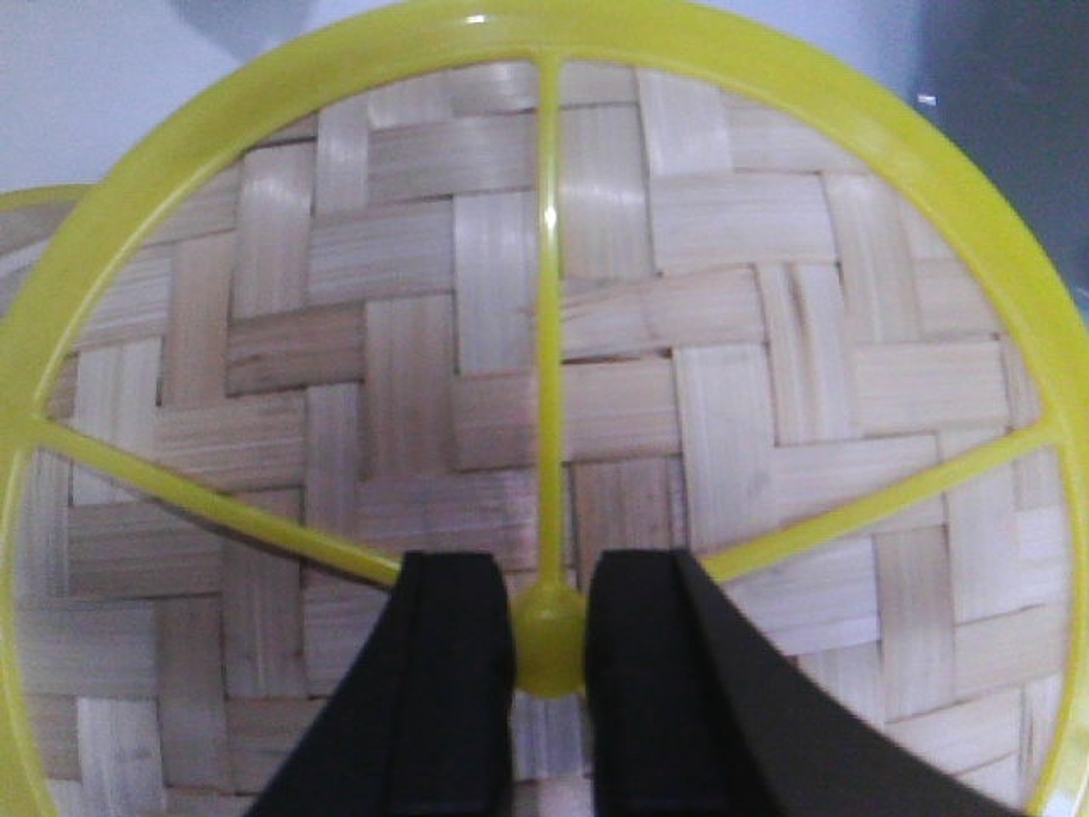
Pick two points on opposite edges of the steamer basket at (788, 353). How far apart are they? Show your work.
Real size ≈ 19.1 cm
Edge pixels: (38, 410), (1070, 406)
Size in the image = sqrt((1070 - 38)^2 + (410 - 406)^2) = 1032 px
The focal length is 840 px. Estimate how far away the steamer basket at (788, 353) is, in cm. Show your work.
Distance from the camera = focal length * real size / size in the image = 840 * 19.1 / 1032 = 15.5 cm
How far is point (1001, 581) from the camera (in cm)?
15.4
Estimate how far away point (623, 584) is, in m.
0.109
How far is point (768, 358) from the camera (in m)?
0.148
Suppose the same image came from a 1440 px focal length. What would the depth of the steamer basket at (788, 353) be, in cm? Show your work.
Distance from the camera = focal length * real size / size in the image = 1440 * 19.1 / 1032 = 26.7 cm
